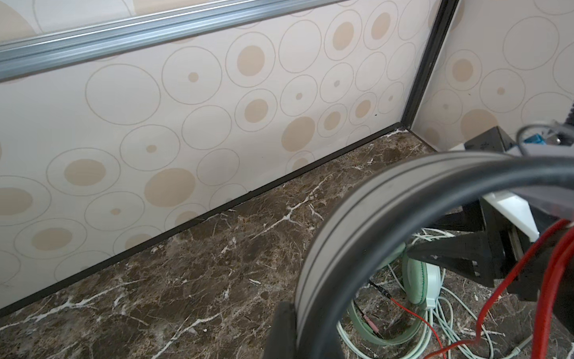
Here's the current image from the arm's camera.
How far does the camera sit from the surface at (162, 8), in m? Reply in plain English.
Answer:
The surface at (162, 8) lies at roughly 0.39 meters from the camera.
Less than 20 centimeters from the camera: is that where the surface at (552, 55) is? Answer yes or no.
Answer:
No.
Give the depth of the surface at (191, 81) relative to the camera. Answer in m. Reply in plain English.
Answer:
Measured from the camera, the surface at (191, 81) is 0.48 meters away.
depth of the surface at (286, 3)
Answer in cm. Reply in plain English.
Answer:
In camera coordinates, the surface at (286, 3) has a depth of 44 centimeters.
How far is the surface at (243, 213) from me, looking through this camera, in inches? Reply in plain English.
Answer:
The depth of the surface at (243, 213) is 27 inches.
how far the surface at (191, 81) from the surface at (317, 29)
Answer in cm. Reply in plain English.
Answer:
In the real scene, the surface at (191, 81) and the surface at (317, 29) are separated by 27 centimeters, point to point.
